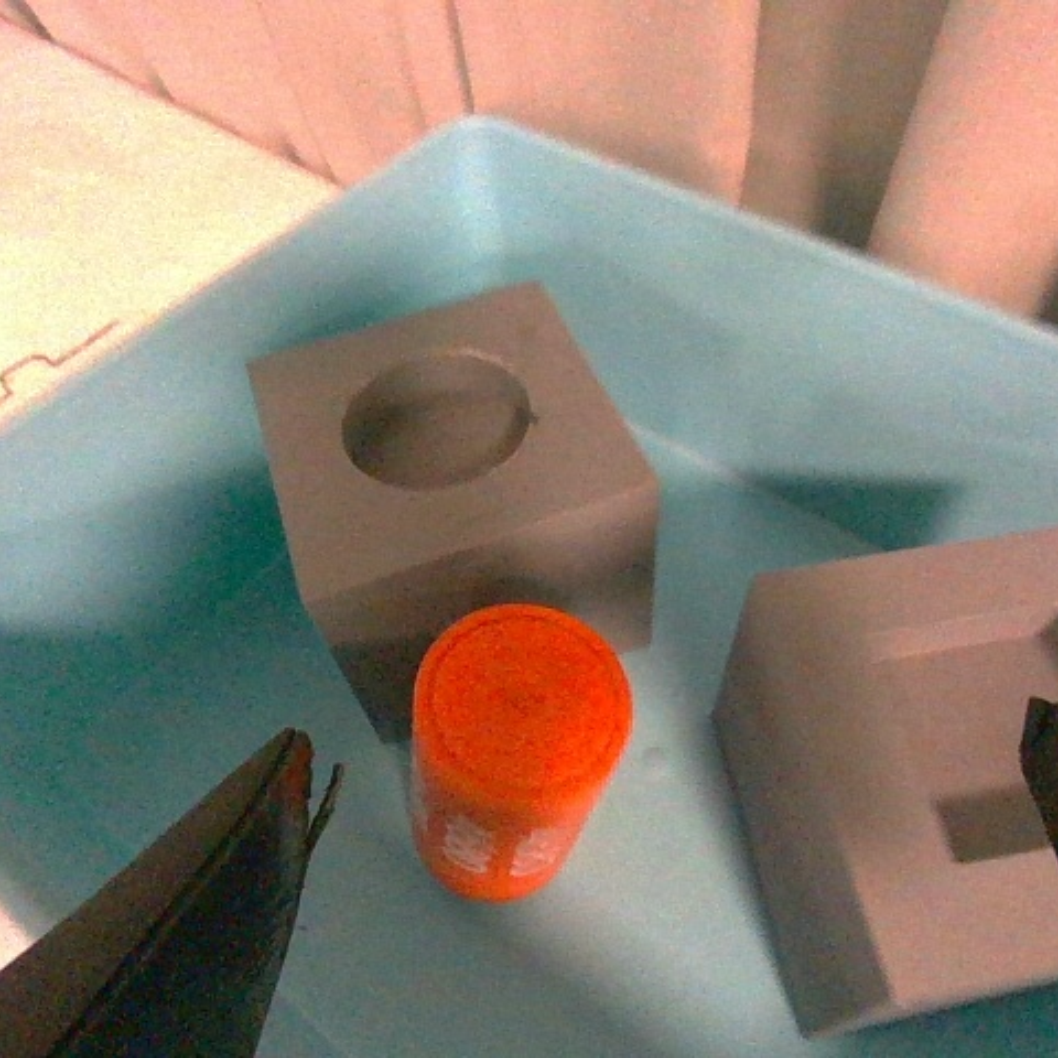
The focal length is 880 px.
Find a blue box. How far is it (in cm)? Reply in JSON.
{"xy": [783, 289], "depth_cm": 26.0}
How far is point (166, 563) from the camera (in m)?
0.27
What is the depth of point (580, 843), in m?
0.25
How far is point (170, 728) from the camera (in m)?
0.27
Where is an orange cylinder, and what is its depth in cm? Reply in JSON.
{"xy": [521, 748], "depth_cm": 17.0}
